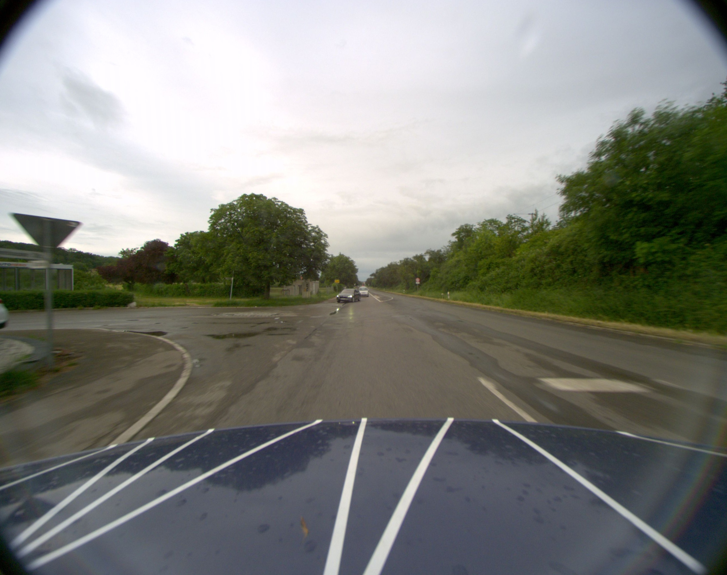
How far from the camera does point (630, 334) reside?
27.7 ft

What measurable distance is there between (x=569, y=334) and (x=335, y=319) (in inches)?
390

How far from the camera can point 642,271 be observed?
11288mm

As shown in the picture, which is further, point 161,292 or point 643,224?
point 161,292

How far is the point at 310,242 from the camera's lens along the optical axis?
23.4 m

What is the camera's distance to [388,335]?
885cm

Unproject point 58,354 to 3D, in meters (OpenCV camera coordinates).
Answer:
(-7.71, 1.61, 6.42)

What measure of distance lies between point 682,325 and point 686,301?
2.71 ft

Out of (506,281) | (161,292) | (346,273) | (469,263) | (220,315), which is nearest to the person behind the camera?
(220,315)

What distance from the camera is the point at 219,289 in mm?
38433

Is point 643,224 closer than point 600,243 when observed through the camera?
Yes

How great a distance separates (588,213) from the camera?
39.3ft

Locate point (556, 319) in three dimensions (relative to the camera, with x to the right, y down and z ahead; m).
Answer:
(9.19, 1.42, 12.28)

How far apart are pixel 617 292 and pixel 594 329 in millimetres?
3777

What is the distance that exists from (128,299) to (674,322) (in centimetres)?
2802

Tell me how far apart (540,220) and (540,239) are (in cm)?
354

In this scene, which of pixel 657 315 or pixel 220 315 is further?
pixel 220 315

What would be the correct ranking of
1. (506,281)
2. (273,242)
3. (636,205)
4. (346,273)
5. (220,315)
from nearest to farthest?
(636,205), (220,315), (273,242), (506,281), (346,273)

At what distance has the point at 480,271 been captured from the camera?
29.0m

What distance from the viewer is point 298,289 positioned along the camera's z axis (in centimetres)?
4883

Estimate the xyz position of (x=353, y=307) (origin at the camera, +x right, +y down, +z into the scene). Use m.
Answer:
(-0.90, 1.39, 20.42)

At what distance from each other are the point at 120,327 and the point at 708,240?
23.8 m

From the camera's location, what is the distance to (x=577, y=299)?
561 inches
